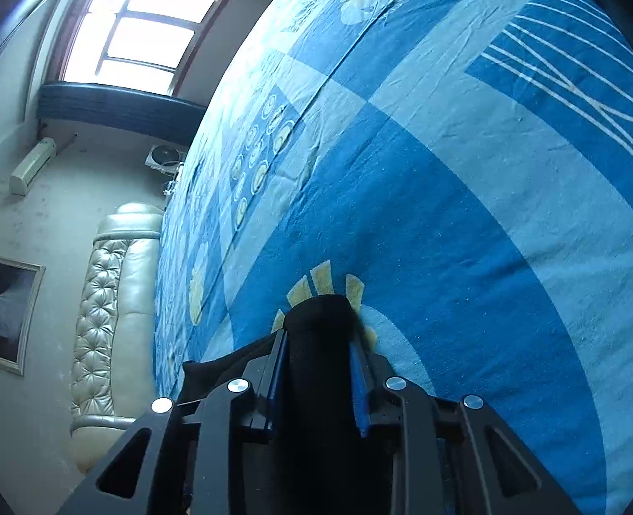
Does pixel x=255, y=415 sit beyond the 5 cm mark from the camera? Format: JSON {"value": true}
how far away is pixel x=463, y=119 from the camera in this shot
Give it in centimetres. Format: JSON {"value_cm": 7.9}
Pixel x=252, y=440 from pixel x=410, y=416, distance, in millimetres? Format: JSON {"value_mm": 47}
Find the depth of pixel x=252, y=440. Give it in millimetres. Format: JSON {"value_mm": 61}
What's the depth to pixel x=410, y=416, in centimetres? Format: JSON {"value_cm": 5.8}
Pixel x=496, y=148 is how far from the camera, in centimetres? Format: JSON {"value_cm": 6.8}
